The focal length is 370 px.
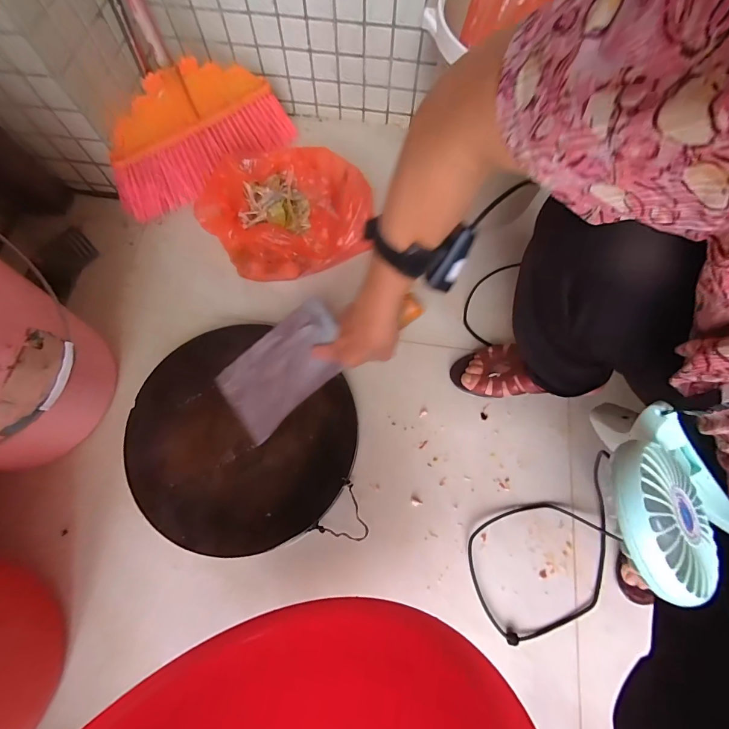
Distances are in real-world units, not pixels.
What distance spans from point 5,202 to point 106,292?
0.816 ft

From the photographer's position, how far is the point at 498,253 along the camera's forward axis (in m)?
0.652

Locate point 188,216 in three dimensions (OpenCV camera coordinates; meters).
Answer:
(-0.329, -0.276, 0.690)

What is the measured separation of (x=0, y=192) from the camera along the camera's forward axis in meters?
0.665

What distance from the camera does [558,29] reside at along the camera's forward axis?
6.63 inches

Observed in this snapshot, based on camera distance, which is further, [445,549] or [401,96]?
[401,96]

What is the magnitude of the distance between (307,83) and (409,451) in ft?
2.422

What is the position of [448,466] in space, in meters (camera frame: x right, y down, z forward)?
(0.129, 0.158, 0.570)

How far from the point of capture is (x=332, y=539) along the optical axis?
513 mm

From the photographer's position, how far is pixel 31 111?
568 millimetres

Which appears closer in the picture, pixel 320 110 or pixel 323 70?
pixel 323 70

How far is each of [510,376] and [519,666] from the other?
376 millimetres

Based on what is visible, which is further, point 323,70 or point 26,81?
point 323,70

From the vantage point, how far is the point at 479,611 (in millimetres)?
499

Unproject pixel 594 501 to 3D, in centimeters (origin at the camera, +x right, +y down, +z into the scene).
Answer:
(34.5, 20.6, 55.2)

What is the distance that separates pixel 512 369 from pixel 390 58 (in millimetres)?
605

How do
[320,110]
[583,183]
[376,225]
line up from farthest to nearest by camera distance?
1. [320,110]
2. [376,225]
3. [583,183]

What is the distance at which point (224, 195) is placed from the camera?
64.5 centimetres

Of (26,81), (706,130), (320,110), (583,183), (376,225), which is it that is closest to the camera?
(706,130)

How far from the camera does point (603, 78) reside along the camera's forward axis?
15.0cm

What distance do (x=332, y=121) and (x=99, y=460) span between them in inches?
31.59

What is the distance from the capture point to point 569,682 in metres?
0.454

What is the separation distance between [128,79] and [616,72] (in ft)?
2.566
